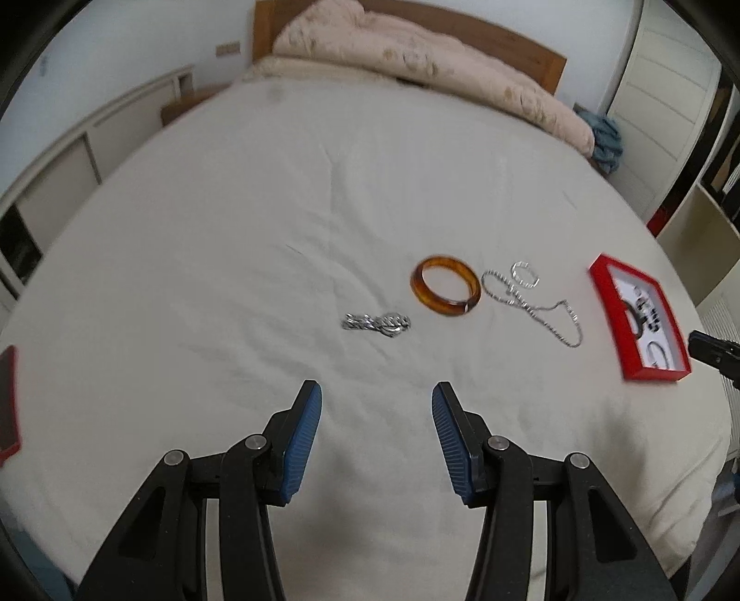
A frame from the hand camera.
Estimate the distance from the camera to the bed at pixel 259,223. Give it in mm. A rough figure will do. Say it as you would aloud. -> Three hundred seven millimetres
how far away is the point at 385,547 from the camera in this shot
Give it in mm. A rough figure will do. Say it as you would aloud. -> One hundred forty-eight millimetres
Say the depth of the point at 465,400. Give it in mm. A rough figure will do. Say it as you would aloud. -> Two hundred twenty-two millimetres
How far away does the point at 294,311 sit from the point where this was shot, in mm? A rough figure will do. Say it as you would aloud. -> Two hundred forty-six millimetres
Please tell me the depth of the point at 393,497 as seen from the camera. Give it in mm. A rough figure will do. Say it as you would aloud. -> One hundred seventy-one millimetres
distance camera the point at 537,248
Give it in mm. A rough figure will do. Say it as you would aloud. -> Three hundred sixty-six millimetres
